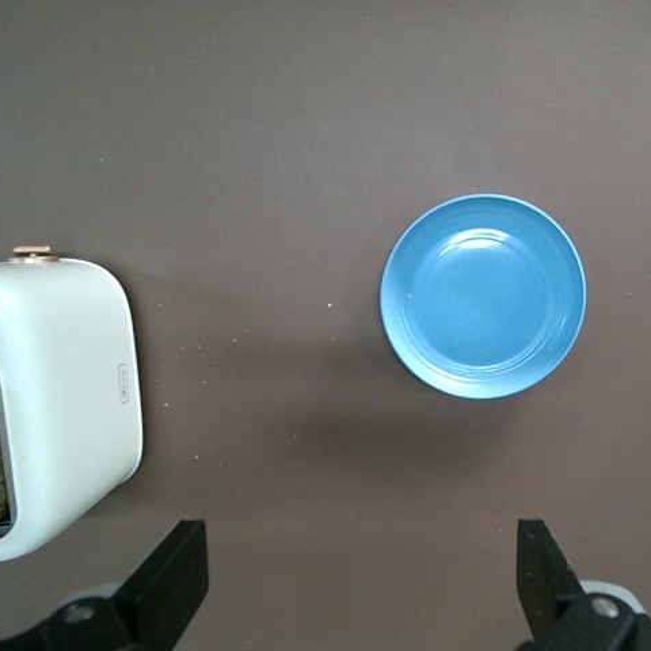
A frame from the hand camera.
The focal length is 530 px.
Should the camera pan left to bring the blue plate at x=483, y=294 to the centre of the shot?
no
Which way should the camera turn, right or left, for the blue plate at x=483, y=294 to leave the frame before whatever is at the centre of the current view does?
left
Viewed in portrait after an anticlockwise quarter-turn, does the white toaster at x=54, y=393 lie toward the top or bottom?
bottom
